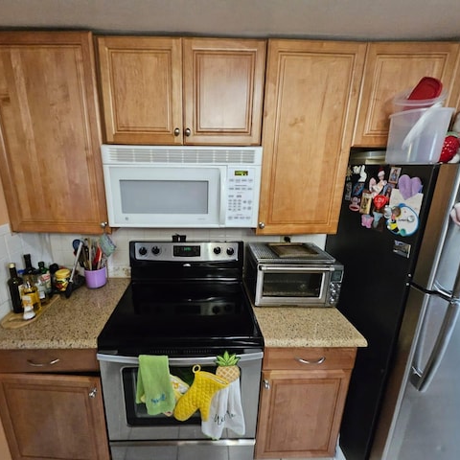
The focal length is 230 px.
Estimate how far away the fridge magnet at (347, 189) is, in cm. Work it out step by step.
Endpoints: (349, 181), (347, 200)
Actual size ≈ 11.3 cm
Apparent size = √((349 − 347)² + (200 − 181)²) = 19 px
Distance = focal length × actual size / apparent size = 230 × 11.3 / 19 = 136.8 cm
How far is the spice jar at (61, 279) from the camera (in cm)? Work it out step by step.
Endpoints: (63, 267), (59, 291)
Actual size ≈ 14.5 cm
Apparent size = √((63 − 59)² + (291 − 267)²) = 24 px
Distance = focal length × actual size / apparent size = 230 × 14.5 / 24 = 139.0 cm
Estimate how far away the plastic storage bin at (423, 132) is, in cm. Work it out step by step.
Endpoints: (388, 133), (447, 133)
Actual size ≈ 26.1 cm
Apparent size = 447 − 388 = 59 px
Distance = focal length × actual size / apparent size = 230 × 26.1 / 59 = 101.7 cm
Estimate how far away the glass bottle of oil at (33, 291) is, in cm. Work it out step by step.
Endpoints: (25, 273), (35, 310)
Actual size ≈ 20.1 cm
Apparent size = √((35 − 25)² + (310 − 273)²) = 38 px
Distance = focal length × actual size / apparent size = 230 × 20.1 / 38 = 121.7 cm
